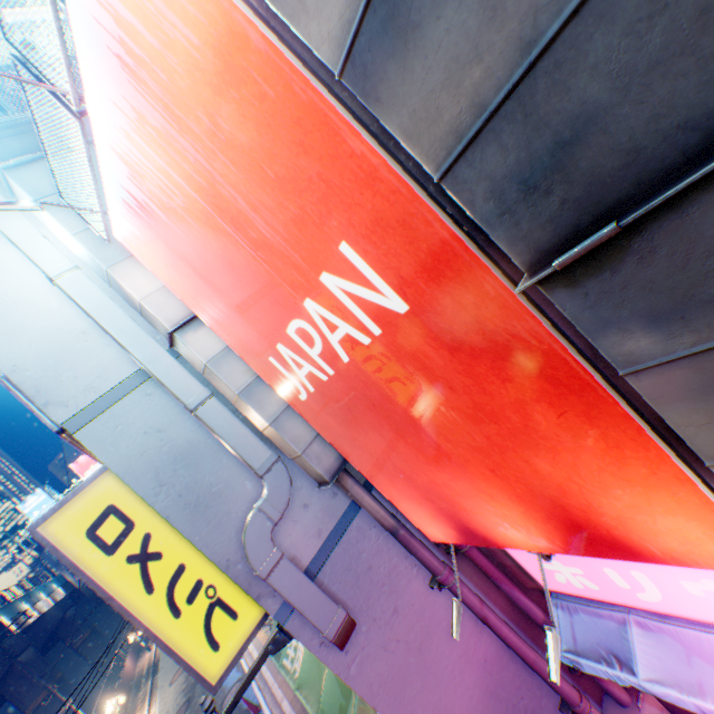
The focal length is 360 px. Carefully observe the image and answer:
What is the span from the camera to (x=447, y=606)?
15.5 feet

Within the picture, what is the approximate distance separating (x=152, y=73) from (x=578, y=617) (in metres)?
6.73

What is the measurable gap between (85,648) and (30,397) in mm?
47551

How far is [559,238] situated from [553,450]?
1432 mm

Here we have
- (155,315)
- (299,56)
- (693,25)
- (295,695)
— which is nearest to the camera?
(693,25)

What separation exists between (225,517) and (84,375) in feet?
7.21

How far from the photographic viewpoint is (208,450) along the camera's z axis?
164 inches

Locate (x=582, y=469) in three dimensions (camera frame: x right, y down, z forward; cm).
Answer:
(132, 66, 209)

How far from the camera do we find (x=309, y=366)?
322 cm

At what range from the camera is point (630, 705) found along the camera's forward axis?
492 centimetres

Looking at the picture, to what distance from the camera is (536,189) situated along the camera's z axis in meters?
1.13

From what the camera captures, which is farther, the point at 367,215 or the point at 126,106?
the point at 126,106

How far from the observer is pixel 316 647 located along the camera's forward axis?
12.8 feet

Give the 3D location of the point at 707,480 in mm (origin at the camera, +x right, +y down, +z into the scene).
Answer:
(1684, 592, 1714)

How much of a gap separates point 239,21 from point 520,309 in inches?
71.1

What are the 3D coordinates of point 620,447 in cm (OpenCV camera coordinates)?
(136, 47, 184)

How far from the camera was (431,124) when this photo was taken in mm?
1187

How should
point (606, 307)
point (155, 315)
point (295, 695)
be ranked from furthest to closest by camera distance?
point (295, 695) → point (155, 315) → point (606, 307)

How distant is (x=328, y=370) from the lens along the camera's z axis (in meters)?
3.07

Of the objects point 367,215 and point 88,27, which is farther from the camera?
point 88,27

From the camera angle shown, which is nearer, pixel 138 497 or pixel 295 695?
pixel 138 497

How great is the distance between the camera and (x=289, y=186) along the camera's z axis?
202cm

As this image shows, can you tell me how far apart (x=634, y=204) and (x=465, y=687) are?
18.8 feet
